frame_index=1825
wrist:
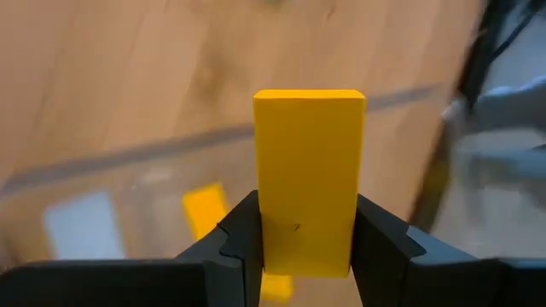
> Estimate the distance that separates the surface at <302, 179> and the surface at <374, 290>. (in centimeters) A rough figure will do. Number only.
4
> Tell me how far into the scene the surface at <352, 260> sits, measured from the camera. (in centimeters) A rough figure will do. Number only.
9
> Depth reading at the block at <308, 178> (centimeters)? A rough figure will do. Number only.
8
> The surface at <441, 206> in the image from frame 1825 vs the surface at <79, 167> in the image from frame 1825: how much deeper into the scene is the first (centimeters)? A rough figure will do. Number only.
9
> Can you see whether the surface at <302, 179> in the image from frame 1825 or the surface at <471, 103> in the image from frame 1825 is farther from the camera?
surface at <471, 103> in the image from frame 1825
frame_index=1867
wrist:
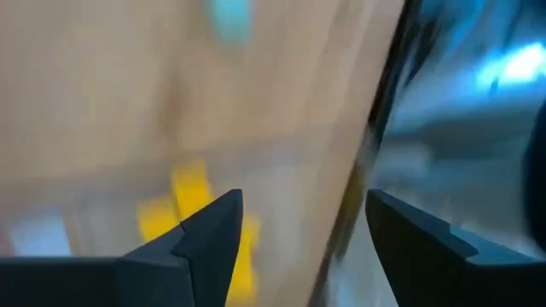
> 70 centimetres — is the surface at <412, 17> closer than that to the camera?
Yes.
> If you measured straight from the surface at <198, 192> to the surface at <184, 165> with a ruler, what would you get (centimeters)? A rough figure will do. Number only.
3
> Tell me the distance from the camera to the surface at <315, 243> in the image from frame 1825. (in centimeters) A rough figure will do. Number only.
9
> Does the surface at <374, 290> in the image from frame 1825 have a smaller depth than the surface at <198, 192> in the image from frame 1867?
Yes.
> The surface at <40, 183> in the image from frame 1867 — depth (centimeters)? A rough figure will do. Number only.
20
